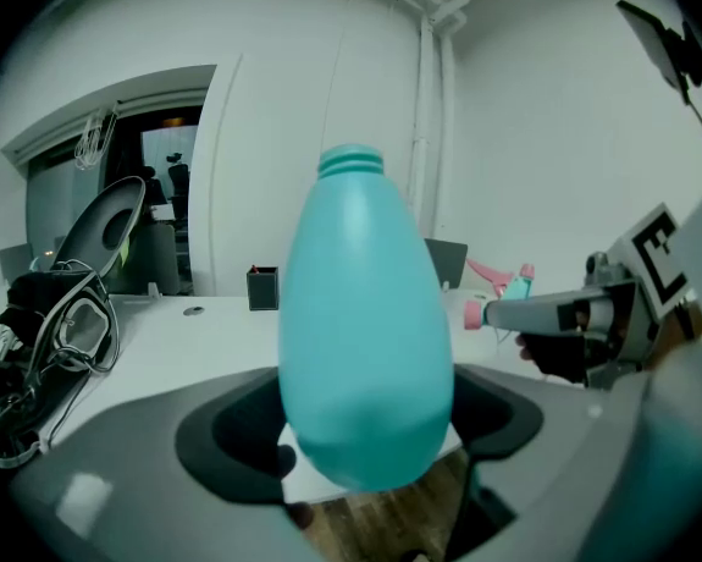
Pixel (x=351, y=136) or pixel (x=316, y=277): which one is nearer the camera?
Pixel (x=316, y=277).

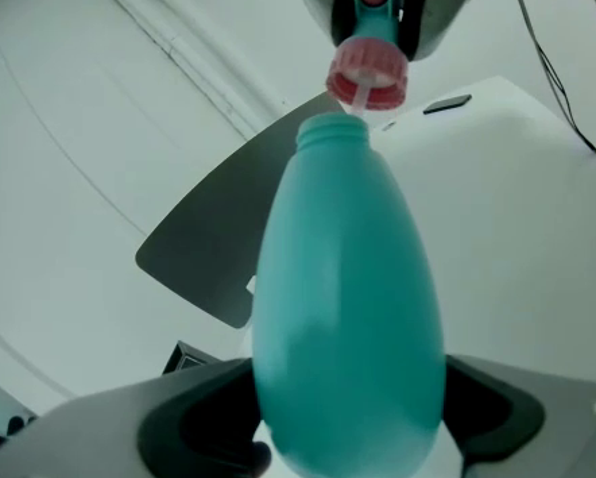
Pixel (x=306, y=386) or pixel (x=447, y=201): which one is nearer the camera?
Pixel (x=306, y=386).

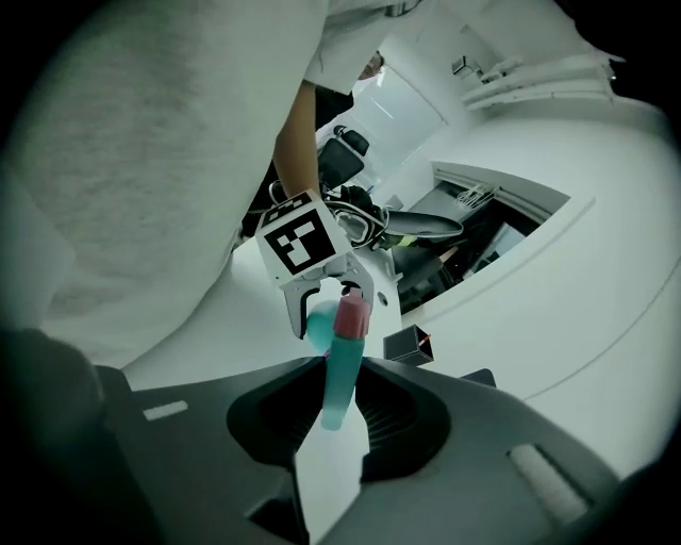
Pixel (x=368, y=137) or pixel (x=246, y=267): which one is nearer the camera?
Pixel (x=246, y=267).

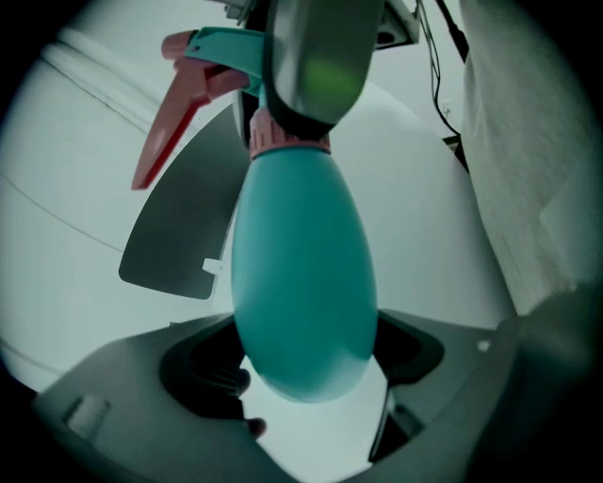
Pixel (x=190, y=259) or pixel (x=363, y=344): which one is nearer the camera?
Pixel (x=363, y=344).

